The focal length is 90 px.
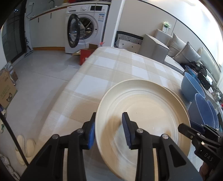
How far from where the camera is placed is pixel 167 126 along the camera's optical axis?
134mm

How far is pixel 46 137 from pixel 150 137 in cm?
18.1

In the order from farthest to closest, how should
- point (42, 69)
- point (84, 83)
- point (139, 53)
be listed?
point (139, 53) > point (42, 69) > point (84, 83)

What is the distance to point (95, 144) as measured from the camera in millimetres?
135

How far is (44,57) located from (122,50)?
141.1cm

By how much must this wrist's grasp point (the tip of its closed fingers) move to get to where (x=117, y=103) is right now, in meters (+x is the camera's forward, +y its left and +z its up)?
(0.013, -0.011, 0.016)

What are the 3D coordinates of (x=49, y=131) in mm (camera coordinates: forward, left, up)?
(129, 125, -79)

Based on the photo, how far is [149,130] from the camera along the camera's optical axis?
128mm

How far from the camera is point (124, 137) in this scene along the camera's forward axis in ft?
0.367

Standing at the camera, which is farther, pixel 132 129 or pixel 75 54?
pixel 75 54

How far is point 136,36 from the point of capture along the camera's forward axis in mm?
1318

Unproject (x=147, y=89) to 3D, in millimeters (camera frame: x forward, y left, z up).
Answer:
(177, -80, 7)

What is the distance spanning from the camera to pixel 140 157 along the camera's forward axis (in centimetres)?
4.6

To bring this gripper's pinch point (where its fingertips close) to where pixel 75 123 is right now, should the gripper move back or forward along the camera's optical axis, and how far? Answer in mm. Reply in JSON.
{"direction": "forward", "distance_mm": 25}

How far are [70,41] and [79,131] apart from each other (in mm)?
1269

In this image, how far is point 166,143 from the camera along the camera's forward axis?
5.2cm

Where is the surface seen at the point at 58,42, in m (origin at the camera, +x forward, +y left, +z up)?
(1.152, 0.957, 0.919)

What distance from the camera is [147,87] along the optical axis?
0.581 feet

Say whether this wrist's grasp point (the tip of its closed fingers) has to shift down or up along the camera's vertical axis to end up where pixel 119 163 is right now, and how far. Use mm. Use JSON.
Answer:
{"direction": "down", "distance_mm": 54}

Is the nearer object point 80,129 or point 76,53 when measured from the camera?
point 80,129

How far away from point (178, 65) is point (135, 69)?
1.211m

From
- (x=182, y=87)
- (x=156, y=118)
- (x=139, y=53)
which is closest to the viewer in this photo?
(x=156, y=118)

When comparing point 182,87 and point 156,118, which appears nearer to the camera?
point 156,118

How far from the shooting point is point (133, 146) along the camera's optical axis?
0.209 feet

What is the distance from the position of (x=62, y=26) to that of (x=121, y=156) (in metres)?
1.647

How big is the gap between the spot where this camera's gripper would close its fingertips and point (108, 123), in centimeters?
1.6

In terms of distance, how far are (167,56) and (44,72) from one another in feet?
6.118
